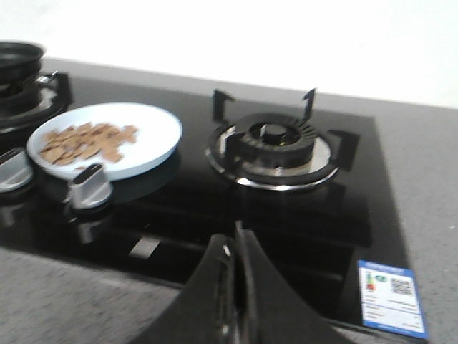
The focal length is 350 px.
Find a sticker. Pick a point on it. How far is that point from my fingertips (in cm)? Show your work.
Where the fingertips would meet: at (235, 260), depth ≈ 11.7 cm
Sticker: at (390, 294), depth ≈ 29.3 cm
Ahead = object depth − fingertip depth = 29.3 − 11.7 = 17.6 cm
Right of the fingertips ≈ 13.2 cm
Down from the fingertips ≈ 7.5 cm
Distance = √(ahead² + right² + down²) = √(17.6² + 13.2² + 7.5²) = 23.2 cm
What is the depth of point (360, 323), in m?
0.269
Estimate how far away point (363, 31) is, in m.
0.634
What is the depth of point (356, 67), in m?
0.670
